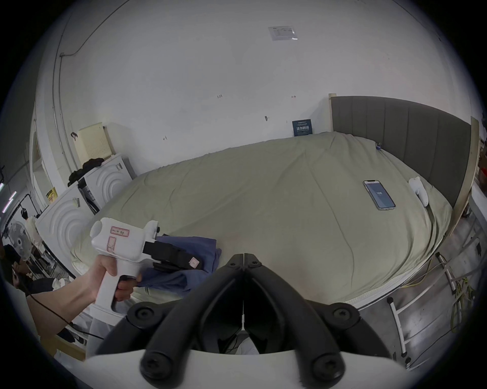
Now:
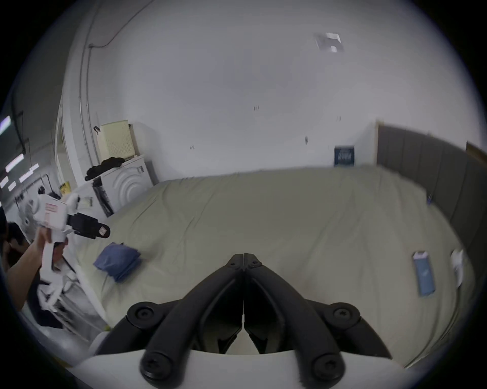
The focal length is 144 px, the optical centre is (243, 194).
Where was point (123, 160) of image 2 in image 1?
[102, 160]
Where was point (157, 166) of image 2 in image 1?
[134, 161]
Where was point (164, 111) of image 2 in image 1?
[136, 108]
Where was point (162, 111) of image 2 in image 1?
[134, 108]
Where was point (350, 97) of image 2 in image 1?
[303, 77]
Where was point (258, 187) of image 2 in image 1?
[226, 159]
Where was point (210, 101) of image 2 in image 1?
[178, 94]
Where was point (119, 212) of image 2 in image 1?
[105, 206]
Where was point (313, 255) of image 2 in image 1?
[270, 191]
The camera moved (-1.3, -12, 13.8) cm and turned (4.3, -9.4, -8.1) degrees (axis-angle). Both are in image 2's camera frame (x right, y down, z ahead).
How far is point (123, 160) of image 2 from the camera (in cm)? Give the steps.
Same point in image 1: (102, 160)
Lens distortion: too large to triangulate
Depth: about 106.7 cm
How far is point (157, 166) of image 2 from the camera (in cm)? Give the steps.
Same point in image 1: (134, 161)
Lens distortion: too large to triangulate
Depth: about 145.7 cm
